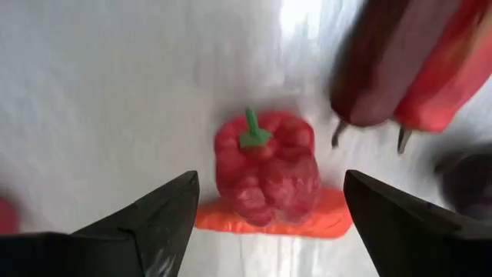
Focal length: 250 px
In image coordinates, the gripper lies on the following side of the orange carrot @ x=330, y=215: left.
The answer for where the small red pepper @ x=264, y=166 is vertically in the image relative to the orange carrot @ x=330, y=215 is up.
